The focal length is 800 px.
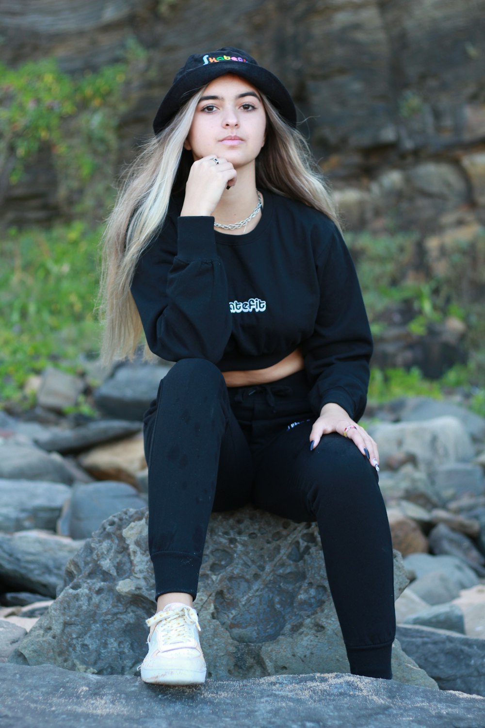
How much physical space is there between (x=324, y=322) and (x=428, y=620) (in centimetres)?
136

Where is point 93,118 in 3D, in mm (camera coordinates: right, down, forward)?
(-2247, -3713, 12156)

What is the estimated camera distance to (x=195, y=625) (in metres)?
1.92

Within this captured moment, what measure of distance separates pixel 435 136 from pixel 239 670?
9879 millimetres

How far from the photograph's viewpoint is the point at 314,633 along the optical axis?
96.5 inches

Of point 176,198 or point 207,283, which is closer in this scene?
point 207,283

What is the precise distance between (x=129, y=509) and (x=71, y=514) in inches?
84.4

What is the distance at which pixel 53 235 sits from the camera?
12102 mm

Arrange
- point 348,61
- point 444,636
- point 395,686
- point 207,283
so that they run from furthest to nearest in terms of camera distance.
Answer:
point 348,61, point 444,636, point 207,283, point 395,686

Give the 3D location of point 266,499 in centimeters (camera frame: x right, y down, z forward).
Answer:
(7, 41, 245)

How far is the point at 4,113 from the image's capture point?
11.8m

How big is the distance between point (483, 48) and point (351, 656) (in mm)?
10417

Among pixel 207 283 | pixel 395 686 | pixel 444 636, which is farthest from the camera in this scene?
pixel 444 636

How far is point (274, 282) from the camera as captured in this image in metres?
2.69

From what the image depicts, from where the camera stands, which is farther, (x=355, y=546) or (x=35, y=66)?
(x=35, y=66)

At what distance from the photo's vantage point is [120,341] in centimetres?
290

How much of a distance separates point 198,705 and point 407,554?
125 inches

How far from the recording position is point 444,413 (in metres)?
7.94

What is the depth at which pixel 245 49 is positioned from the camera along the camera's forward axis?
11352mm

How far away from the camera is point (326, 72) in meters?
11.1

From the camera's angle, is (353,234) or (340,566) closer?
(340,566)

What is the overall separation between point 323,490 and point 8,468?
3.88 metres

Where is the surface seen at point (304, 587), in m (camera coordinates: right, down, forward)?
(0.19, 0.70, 2.52)
